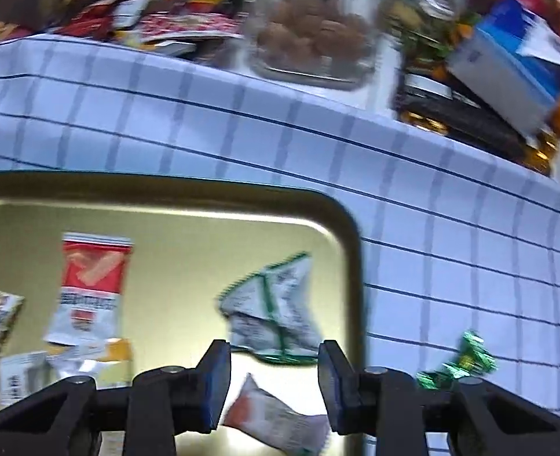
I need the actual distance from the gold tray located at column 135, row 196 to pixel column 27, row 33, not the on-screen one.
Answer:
Looks like 10.0in.
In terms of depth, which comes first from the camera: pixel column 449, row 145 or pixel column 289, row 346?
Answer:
Going with pixel column 289, row 346.
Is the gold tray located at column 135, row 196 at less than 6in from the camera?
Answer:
No.
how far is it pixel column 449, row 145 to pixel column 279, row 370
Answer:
I get 8.3in.
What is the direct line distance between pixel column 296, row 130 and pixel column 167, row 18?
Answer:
About 6.9in apart.
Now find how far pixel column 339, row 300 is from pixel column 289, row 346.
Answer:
Around 2.1in, point to point.
